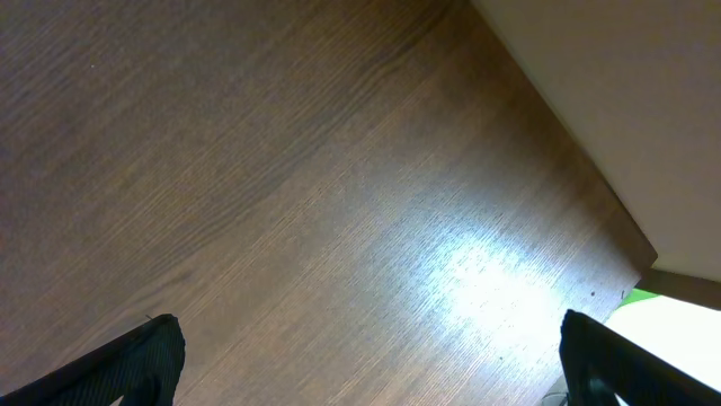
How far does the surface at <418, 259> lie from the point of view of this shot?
Somewhere near 0.37 metres.

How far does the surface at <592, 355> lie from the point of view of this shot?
Somewhere near 0.08 metres.

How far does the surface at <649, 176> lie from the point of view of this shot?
Somewhere near 0.36 metres.

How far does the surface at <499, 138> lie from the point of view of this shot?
Somewhere near 0.38 metres.

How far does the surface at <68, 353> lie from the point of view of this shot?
Somewhere near 0.30 metres.

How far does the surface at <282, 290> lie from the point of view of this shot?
Somewhere near 0.34 metres.

